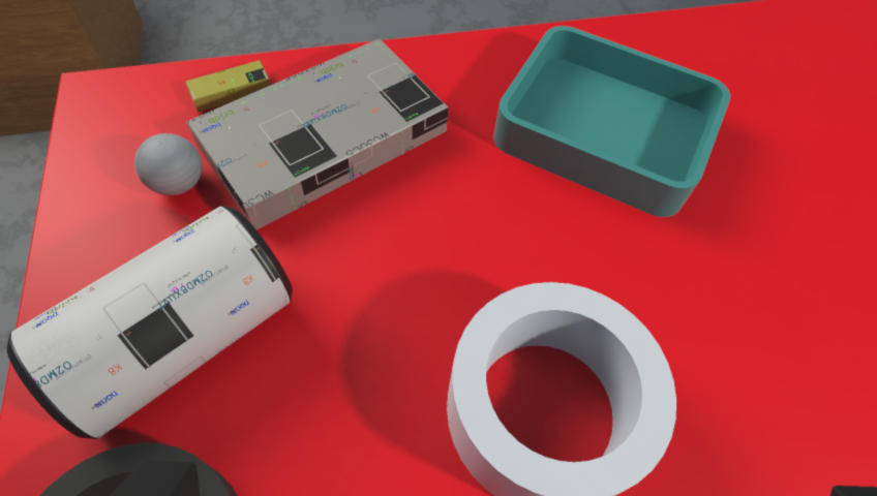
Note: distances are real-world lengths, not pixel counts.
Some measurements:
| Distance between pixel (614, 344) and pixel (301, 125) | 24.4cm |
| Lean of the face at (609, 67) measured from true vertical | 0 degrees |
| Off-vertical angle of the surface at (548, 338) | 0 degrees |
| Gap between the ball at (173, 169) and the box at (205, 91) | 4.7cm |
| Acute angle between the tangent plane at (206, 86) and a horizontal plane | 0 degrees |
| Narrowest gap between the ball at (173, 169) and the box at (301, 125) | 0.4cm |
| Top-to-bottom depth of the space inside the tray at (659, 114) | 2.7cm |
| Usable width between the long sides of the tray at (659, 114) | 10.5cm |
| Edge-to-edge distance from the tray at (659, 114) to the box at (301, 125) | 3.5cm |
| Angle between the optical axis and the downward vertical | 32 degrees |
